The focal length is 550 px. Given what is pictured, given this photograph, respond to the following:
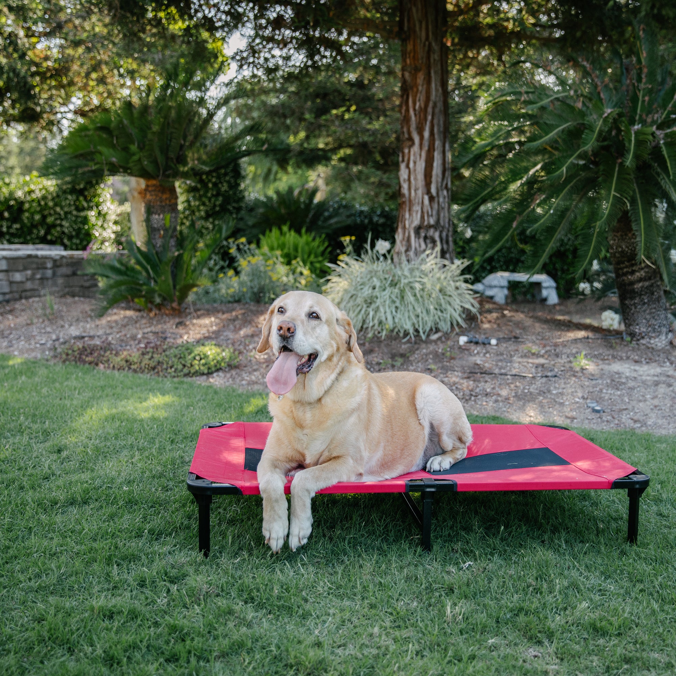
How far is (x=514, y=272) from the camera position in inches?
491

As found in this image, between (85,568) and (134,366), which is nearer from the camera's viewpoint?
(85,568)

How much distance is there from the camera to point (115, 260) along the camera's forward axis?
8062 mm

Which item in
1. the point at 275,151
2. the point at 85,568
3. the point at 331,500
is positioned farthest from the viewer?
the point at 275,151

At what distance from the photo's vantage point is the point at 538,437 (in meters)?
3.81

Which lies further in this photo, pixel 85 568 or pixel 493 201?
pixel 493 201

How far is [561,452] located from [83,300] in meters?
8.88

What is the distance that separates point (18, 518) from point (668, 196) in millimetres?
6847

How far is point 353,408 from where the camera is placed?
9.99ft

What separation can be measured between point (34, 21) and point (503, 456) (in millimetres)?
11434

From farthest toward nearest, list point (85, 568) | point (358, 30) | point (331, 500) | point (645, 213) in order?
point (358, 30), point (645, 213), point (331, 500), point (85, 568)

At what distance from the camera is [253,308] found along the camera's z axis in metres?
8.71

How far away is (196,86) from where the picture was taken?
8.23 meters

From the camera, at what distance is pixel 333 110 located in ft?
35.6

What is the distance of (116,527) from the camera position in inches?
118

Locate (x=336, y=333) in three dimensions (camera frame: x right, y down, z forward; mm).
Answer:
(-7, -26, 3092)

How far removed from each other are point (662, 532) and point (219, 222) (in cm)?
870

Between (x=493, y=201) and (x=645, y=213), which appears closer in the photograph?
(x=645, y=213)

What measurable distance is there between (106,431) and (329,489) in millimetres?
2454

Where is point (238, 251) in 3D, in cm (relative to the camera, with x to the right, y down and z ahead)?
(-215, -188, 1194)

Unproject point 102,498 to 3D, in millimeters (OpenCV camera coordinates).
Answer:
(-1433, 976, 3348)

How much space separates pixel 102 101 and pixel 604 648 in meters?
14.5

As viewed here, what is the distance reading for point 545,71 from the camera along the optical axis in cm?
670
